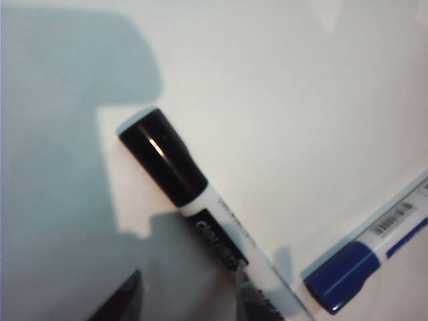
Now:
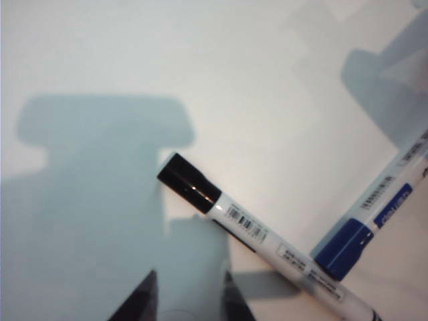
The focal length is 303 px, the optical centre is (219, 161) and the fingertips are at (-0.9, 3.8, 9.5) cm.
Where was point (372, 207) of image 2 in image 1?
[386, 235]
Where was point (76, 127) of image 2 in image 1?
out of view
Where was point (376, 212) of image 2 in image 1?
[390, 241]
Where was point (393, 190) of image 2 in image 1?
[413, 221]
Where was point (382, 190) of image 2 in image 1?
[400, 218]
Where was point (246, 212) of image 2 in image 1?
[232, 213]
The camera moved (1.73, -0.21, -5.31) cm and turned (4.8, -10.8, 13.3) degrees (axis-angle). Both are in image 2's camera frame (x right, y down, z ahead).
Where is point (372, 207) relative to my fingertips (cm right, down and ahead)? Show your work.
In image 1: (386, 235)
Lens distortion: small
Without the rotation = (386, 235) rotated by (-4.8, 10.8, -13.3) degrees = (493, 220)
Parallax in x = 493 - 372 = 121 px
Pixels from centre = 493 - 219 = 274 px
Depth = (focal length * move right - pixels from centre * move ahead) / parallax = (303 * 1.73 - 274 * (-5.31)) / 121 = (524.19 - (-1454.94)) / 121 = 1979.13 / 121 = 16.4 cm
Right of the camera = (x - centre x) * depth / focal length = (372 - 219) * 16.4 / 303 = 8.3 cm
Down from the camera = (y - centre y) * depth / focal length = (207 - 161) * 16.4 / 303 = 2.5 cm
Offset = (right, down, depth) - fingertips = (8.3, 2.5, 16.4) - (-0.9, 3.8, 9.5) = (9.2, -1.3, 6.9) cm
Is that point where the fingertips would close? no
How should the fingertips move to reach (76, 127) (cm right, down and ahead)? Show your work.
In image 1: out of view, so can't triangulate
Depth ≈ 15.4 cm
Right of the camera = (x - centre x) * depth / focal length = (76 - 219) * 15.4 / 303 = -7.3 cm
Down from the camera = (y - centre y) * depth / focal length = (127 - 161) * 15.4 / 303 = -1.7 cm
Offset = (right, down, depth) - fingertips = (-7.3, -1.7, 15.4) - (-0.9, 3.8, 9.5) = (-6.4, -5.5, 5.9) cm
Is that point where the fingertips would close? no
